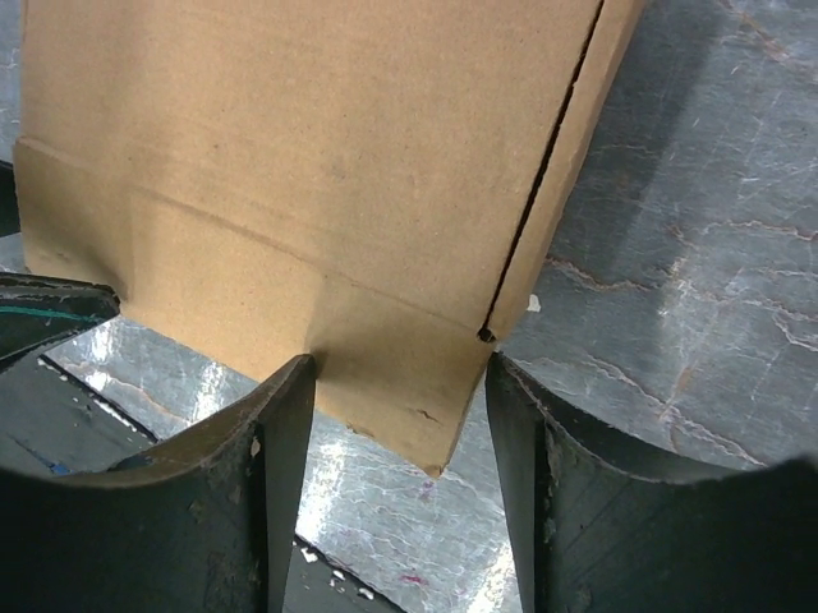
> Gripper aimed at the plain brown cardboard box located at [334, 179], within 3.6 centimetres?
no
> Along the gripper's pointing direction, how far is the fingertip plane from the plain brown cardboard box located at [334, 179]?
around 28 millimetres
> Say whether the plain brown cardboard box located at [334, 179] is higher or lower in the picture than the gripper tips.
higher
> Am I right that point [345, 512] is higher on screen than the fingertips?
no
